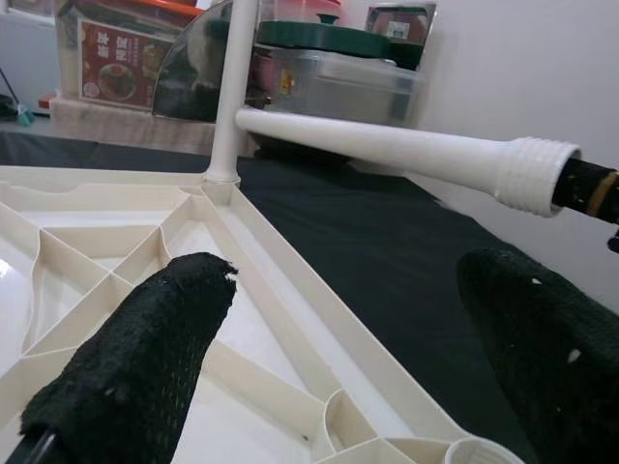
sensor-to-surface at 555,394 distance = 2.7 inches.
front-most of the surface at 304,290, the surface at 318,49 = The surface at 304,290.
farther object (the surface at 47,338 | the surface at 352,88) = The surface at 352,88.
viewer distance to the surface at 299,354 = 11.9 inches.
